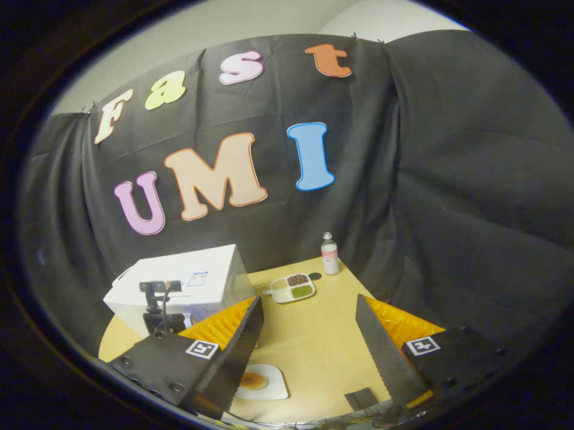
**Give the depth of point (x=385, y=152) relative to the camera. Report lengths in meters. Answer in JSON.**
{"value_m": 0.736}

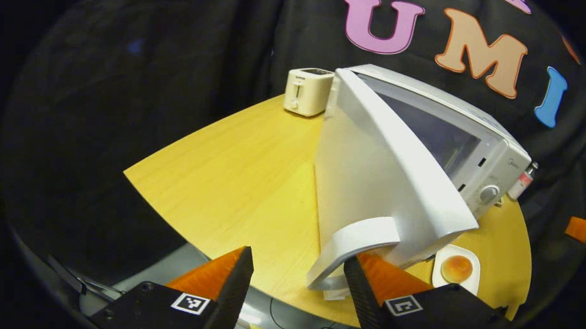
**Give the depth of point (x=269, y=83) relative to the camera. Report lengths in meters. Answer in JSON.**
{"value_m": 0.948}

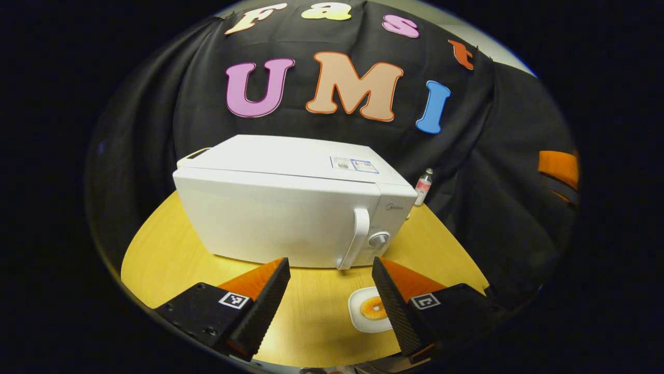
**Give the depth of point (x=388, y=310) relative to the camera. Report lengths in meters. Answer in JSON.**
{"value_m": 0.082}

